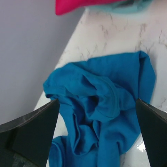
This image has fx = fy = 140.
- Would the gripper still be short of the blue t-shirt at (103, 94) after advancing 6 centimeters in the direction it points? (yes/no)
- no
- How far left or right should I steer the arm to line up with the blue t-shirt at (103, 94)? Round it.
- 1 centimeter right
